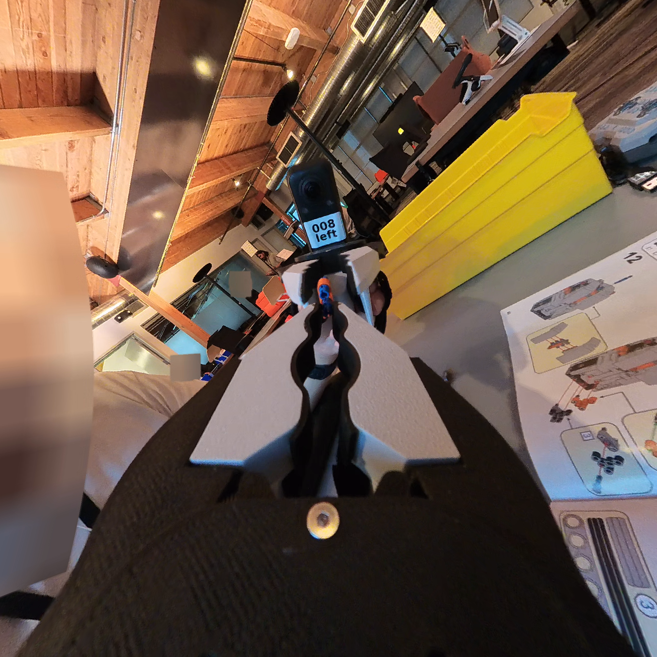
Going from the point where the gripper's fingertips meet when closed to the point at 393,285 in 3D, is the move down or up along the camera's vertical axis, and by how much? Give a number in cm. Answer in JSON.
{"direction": "up", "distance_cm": 4.9}

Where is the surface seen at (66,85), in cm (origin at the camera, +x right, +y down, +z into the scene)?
(-236.8, -219.8, 249.2)

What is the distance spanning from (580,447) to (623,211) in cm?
23.7

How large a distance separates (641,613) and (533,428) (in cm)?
7.6

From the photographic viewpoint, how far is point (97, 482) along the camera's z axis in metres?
0.324

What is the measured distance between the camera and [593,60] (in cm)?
289.5

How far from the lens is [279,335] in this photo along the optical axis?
106 millimetres

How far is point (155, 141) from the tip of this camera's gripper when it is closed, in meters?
3.816

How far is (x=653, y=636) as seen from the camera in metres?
0.094

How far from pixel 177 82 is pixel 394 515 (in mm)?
3564

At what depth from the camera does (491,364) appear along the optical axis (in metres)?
0.241

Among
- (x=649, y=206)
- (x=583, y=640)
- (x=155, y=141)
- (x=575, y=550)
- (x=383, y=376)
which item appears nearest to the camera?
(x=583, y=640)

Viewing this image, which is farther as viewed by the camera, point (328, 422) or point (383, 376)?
point (328, 422)

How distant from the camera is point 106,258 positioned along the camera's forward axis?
441.6 centimetres

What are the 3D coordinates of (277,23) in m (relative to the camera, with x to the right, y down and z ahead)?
(-0.668, -3.955, 3.578)

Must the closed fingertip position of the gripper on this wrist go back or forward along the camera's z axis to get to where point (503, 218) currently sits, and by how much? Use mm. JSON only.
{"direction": "forward", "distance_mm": 155}

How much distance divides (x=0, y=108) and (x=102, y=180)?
3.955 feet

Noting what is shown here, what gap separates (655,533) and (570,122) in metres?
0.309

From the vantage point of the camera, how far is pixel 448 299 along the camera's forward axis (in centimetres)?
37.7

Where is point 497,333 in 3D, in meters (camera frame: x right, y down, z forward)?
(0.160, 0.005, 0.262)

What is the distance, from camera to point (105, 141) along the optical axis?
3.057 metres

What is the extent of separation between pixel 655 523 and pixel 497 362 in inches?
5.40

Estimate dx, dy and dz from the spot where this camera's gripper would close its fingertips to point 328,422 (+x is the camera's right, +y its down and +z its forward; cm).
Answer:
(0.1, 13.5, 20.5)

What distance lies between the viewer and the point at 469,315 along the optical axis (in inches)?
12.33

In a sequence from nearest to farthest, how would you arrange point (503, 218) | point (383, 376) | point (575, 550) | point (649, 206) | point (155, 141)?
point (383, 376)
point (575, 550)
point (649, 206)
point (503, 218)
point (155, 141)

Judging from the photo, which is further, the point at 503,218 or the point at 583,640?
the point at 503,218

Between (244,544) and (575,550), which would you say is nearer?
(244,544)
